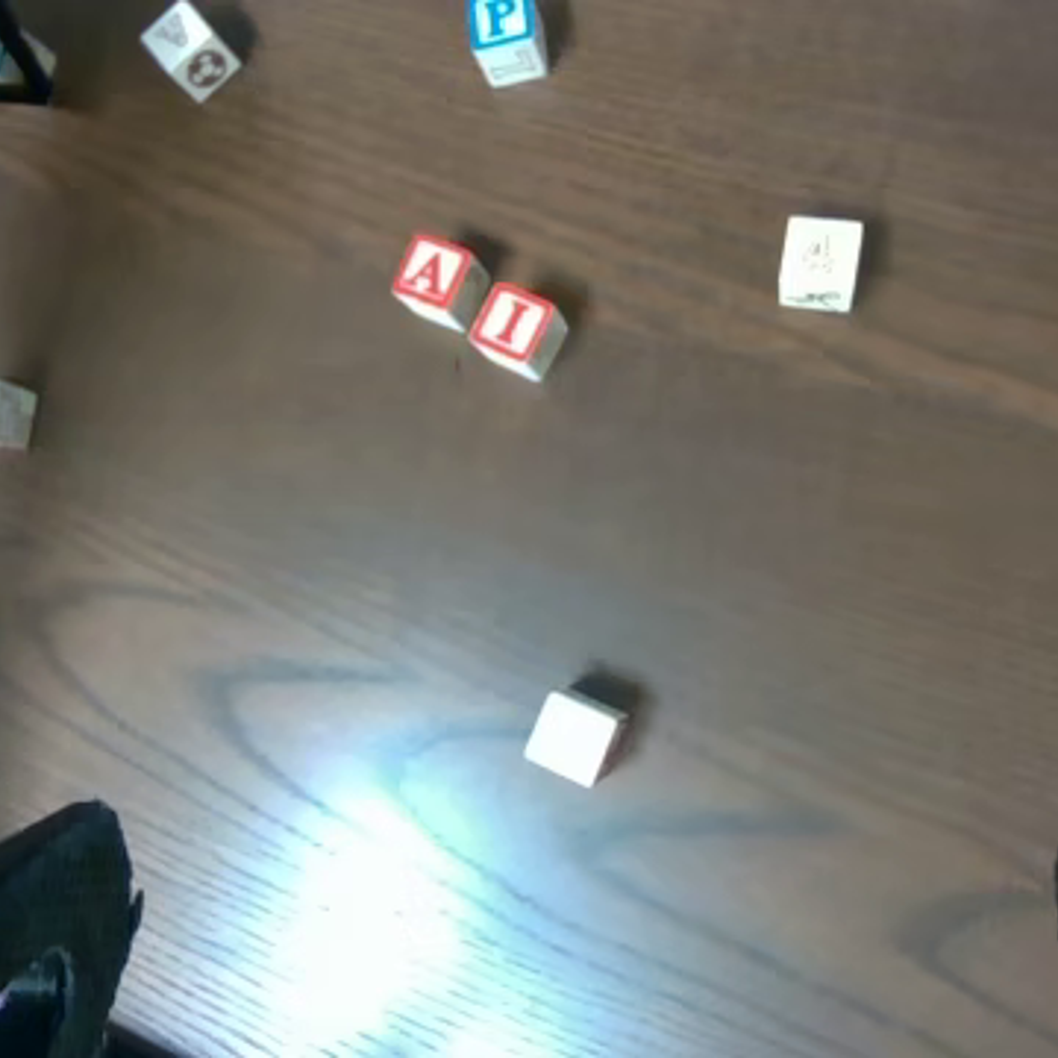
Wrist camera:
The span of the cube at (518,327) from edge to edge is 3.6 cm.
